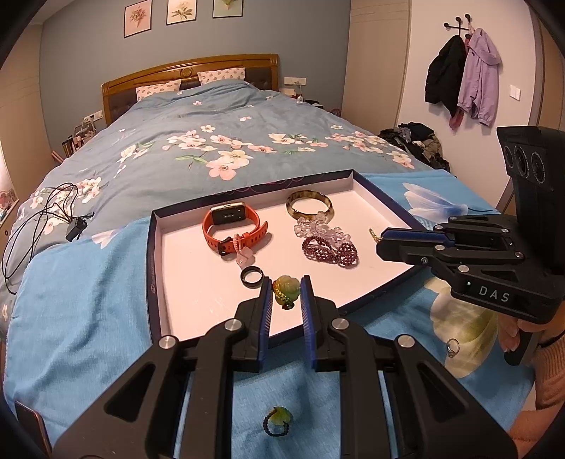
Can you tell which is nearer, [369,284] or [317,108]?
[369,284]

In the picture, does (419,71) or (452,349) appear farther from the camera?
(419,71)

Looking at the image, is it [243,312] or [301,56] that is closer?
[243,312]

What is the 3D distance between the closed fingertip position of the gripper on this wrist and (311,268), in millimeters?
89

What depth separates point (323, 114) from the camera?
1.11 meters

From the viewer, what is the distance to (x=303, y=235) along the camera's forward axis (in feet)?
0.81

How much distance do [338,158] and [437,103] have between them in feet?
4.58

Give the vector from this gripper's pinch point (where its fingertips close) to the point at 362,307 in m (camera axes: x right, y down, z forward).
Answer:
(0.072, 0.039, 0.052)

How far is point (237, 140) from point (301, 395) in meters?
0.76

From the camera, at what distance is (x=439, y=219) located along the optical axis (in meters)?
0.29

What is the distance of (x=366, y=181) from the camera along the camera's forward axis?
1.000 feet

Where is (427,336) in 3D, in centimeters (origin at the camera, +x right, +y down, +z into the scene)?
(13.4, 10.3, 15.4)

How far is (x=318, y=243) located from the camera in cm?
23.0

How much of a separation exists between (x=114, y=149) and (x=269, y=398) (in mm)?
996

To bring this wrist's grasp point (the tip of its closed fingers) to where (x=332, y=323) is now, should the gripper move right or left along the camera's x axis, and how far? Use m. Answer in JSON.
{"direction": "right", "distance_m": 0.019}

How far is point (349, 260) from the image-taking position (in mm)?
220

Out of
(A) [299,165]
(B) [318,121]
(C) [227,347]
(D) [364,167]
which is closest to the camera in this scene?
(C) [227,347]

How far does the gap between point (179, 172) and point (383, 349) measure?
1.636 ft

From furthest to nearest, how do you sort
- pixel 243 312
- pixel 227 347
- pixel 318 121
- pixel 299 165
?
1. pixel 318 121
2. pixel 299 165
3. pixel 243 312
4. pixel 227 347

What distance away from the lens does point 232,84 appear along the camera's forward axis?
1492mm

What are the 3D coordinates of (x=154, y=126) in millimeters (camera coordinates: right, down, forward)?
(-570, -439, 750)

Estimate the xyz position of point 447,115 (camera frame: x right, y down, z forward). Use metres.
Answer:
(1.234, -0.846, 1.135)

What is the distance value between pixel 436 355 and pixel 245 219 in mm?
261

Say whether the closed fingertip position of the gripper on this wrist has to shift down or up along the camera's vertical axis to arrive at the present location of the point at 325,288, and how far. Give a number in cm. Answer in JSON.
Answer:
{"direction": "down", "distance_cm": 2.3}

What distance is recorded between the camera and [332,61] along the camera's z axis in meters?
1.89

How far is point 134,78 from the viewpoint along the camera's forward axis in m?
1.29

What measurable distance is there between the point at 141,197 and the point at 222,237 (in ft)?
0.95
